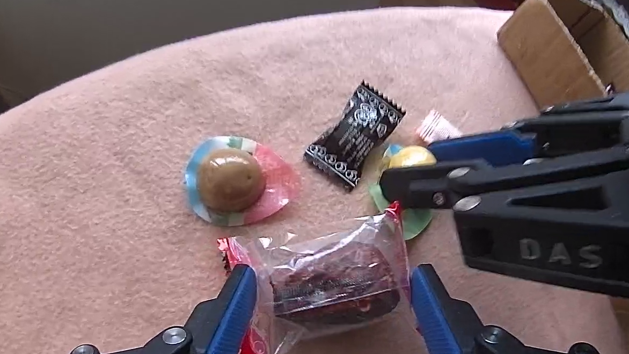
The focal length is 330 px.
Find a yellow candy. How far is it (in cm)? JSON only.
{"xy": [400, 157], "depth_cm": 15.3}
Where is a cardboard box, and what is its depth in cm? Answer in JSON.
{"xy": [561, 43], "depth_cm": 17.1}
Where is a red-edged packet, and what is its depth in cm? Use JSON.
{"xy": [341, 280], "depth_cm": 11.4}
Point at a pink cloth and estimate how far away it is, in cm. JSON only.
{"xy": [55, 235], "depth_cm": 11.2}
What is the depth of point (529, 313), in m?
0.162
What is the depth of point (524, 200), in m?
0.069
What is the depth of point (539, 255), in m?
0.060
